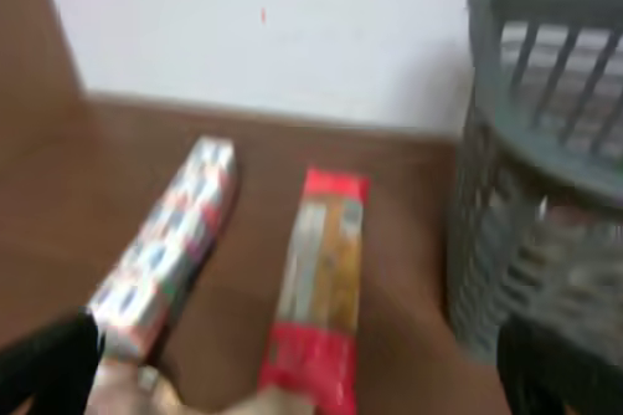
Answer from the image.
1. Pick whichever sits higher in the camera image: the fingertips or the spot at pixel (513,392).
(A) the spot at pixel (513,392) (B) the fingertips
(B)
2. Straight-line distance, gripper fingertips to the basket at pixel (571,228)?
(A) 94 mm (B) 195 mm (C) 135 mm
(B)
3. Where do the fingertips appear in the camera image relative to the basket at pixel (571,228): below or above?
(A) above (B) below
(B)
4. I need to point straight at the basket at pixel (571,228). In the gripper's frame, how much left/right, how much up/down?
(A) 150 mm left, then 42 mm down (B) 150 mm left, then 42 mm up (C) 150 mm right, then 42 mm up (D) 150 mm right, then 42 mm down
(D)
